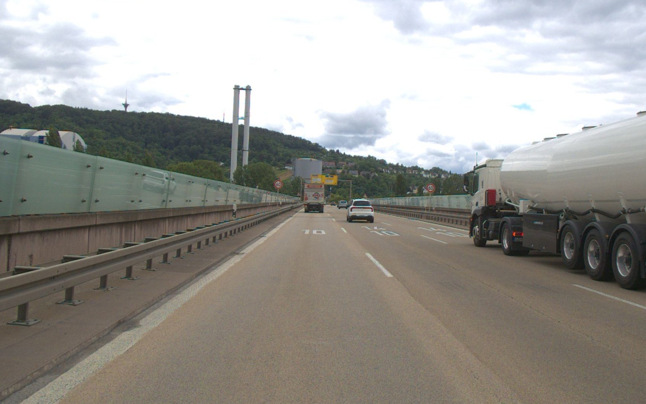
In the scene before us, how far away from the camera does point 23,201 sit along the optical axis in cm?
876

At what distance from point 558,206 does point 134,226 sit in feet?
34.3

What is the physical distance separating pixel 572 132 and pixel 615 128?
345cm

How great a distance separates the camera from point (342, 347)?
6.52m

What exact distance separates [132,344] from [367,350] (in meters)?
2.48

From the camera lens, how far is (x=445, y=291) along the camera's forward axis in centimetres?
1097

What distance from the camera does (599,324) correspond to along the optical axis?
8.07m

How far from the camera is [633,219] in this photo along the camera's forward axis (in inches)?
505

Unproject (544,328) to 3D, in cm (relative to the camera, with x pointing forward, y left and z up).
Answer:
(781, -278, -151)

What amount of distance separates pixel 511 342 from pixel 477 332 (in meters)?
0.58

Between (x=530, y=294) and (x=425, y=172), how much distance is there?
146 feet

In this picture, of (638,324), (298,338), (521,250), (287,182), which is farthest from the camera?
(287,182)

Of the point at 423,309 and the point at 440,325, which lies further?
the point at 423,309

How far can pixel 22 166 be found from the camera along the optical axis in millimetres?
8704

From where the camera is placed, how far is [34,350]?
19.2 ft

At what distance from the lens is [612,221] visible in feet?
42.4

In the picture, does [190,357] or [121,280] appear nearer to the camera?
[190,357]

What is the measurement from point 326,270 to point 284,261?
2.10 meters

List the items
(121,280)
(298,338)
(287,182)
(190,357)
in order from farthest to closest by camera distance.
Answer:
(287,182)
(121,280)
(298,338)
(190,357)

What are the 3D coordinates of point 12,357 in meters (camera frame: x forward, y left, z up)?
(5.61, 2.78, -1.33)

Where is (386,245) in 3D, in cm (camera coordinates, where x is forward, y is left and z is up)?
(2300, -233, -151)

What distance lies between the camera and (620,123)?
13414 mm

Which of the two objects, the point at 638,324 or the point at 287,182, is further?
the point at 287,182
